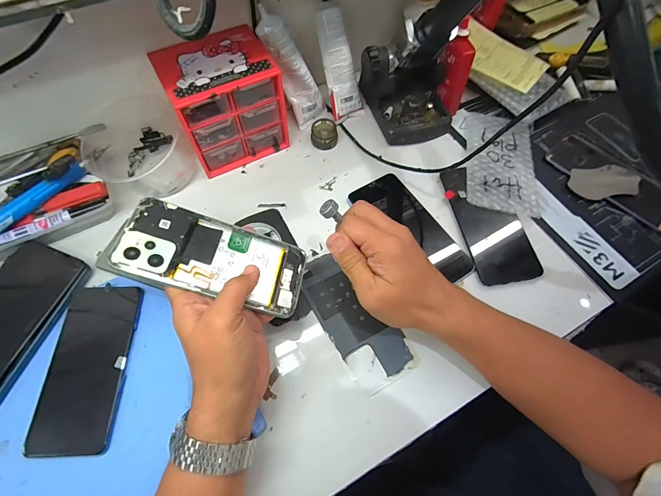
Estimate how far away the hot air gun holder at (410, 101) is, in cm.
46.7
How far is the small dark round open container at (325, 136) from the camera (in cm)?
48.2
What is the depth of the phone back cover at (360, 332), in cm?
37.0
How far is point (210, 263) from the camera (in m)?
0.31
